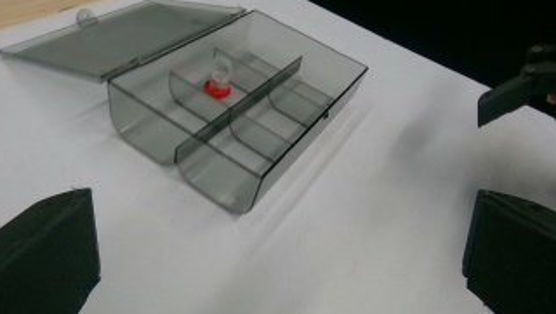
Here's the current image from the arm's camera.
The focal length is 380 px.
Which has more distance from the camera: the spot at (304, 170) or the spot at (412, 87)?
Of the spot at (412, 87) and the spot at (304, 170), the one with the larger depth is the spot at (412, 87).

Give me the range from the camera to the box located at (139, 125). (Unit: inches)
The box located at (139, 125) is at a depth of 9.7 inches.

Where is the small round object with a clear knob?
In a compartment of the open box

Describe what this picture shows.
An open, see-through grey plastic box with compartments sits on a white surface with a small red and clear object inside it, and dark gripper fingers show at the edges.

Give me the depth of the spot at (40, 26). (Unit: inches)
Measured from the camera, the spot at (40, 26) is 13.2 inches away.

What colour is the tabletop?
The tabletop is white.

